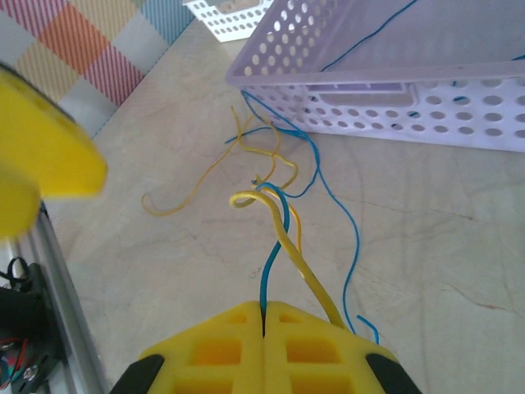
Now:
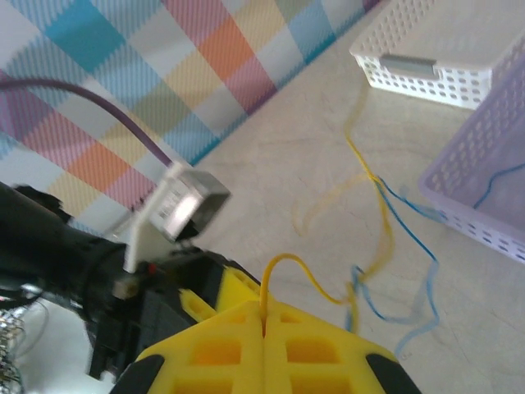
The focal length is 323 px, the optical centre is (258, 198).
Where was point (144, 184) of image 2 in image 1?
hidden
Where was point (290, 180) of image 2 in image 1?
[151, 148]
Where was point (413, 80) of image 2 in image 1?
[244, 14]
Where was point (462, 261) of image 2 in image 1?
[302, 157]
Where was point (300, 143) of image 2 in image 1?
[161, 112]
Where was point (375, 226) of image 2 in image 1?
[225, 158]
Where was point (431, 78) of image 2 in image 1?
[253, 2]
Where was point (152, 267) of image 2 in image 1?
moved
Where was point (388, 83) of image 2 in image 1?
[229, 29]
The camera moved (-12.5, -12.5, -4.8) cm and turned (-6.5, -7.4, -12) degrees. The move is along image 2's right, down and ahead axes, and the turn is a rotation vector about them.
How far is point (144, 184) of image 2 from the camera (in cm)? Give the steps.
In image 1: hidden, so can't triangulate
Depth by eye: about 72.0 cm
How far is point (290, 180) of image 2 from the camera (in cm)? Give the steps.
In image 1: (151, 148)
Lens distortion: small
Without the rotation = (151, 148) rotated by (6.5, 7.4, 12) degrees = (209, 95)
Shift in y = 95 - 180 = -85 px
Pixels from centre = 95 - 198 = -103 px
Depth = (focal length * move down - pixels from centre * move ahead) / shift = (323 * (-12.5) - (-103) * (-4.8)) / (-85) = (-4037.5 - 494.4) / (-85) = -4531.9 / (-85) = 53.3 cm
